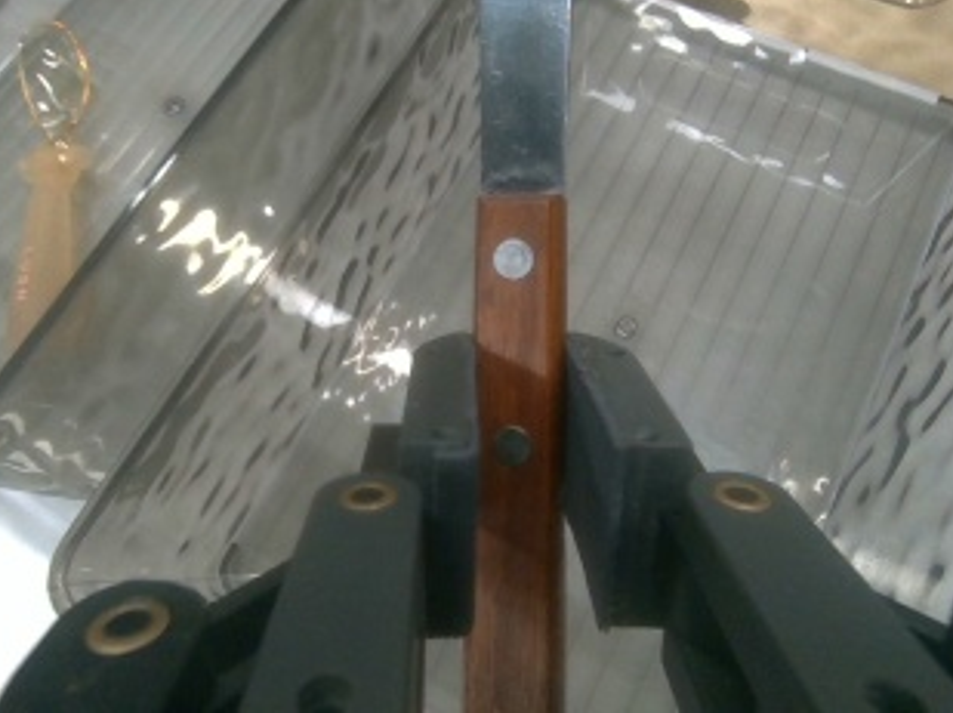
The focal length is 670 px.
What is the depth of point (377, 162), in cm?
17.1
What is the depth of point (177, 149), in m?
0.156
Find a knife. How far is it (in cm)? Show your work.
Position in the image: (516, 640)
Edge pixels: (476, 342), (562, 342)
Size in pixels = 562 - 476 = 86 px
Real size ≈ 1.1 cm
Distance from the camera = focal length * real size / size in pixels = 670 * 1.1 / 86 = 8.6 cm
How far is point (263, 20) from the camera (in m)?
0.263
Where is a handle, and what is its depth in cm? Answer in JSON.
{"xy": [57, 165], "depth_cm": 23.5}
